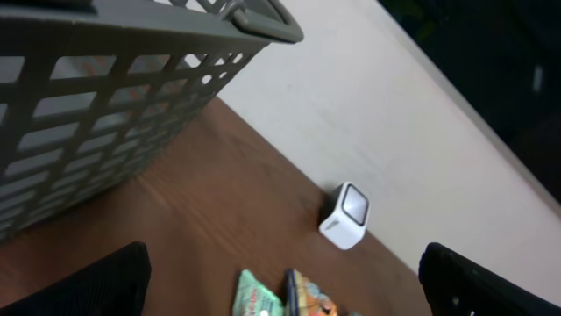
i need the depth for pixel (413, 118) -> 620 millimeters.
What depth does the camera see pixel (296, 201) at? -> 616 millimeters.
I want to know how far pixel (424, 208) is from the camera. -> 715 millimeters.
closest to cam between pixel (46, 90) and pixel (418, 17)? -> Pixel (46, 90).
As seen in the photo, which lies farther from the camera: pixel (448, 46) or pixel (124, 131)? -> Pixel (448, 46).
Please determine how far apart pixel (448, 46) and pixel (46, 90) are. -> 641 millimeters.
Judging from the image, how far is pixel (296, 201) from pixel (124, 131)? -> 457 millimeters.
